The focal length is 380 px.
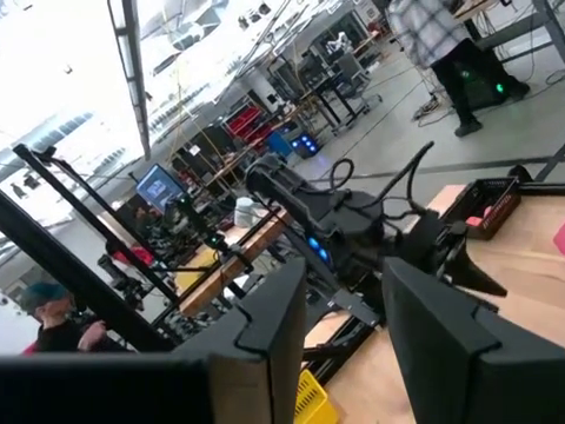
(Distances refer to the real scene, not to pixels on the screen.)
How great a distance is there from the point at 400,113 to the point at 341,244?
4.882 m

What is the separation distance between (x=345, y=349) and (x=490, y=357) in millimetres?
766

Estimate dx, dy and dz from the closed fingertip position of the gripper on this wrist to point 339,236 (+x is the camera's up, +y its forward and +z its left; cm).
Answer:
(-1.5, 41.0, -5.9)

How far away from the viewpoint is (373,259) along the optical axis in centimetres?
50.9

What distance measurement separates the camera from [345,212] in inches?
20.62

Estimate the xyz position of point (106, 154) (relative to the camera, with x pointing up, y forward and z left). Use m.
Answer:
(0.636, 4.399, 1.942)

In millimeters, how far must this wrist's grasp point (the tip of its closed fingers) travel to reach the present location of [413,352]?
31

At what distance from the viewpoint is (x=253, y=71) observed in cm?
484.1

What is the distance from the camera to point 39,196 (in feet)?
12.937

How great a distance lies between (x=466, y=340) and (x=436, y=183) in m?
3.245

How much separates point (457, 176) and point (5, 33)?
3.174 metres

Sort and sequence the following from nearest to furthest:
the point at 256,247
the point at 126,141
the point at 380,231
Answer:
1. the point at 380,231
2. the point at 256,247
3. the point at 126,141

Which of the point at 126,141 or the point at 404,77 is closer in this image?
the point at 126,141

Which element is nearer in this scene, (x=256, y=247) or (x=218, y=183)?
(x=256, y=247)

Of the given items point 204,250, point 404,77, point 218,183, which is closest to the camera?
point 204,250

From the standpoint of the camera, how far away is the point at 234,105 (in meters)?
4.864

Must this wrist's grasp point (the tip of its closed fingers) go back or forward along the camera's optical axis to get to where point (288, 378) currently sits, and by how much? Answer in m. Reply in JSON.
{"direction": "back", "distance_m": 0.030}

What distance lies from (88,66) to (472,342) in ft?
13.284

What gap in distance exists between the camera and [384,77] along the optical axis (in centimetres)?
547.3

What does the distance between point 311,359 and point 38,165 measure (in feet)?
5.342

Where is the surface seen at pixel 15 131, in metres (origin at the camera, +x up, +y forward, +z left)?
(0.775, 3.850, 2.545)

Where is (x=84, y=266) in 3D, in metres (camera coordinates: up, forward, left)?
(-0.088, 0.644, 0.319)

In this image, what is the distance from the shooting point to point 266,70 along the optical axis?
4.895 metres

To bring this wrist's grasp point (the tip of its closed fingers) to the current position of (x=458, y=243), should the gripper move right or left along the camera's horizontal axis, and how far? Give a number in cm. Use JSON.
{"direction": "right", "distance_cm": 21.8}

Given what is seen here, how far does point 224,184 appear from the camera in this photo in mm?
4897

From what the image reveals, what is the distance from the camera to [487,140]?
9.855ft

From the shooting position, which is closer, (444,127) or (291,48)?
(444,127)
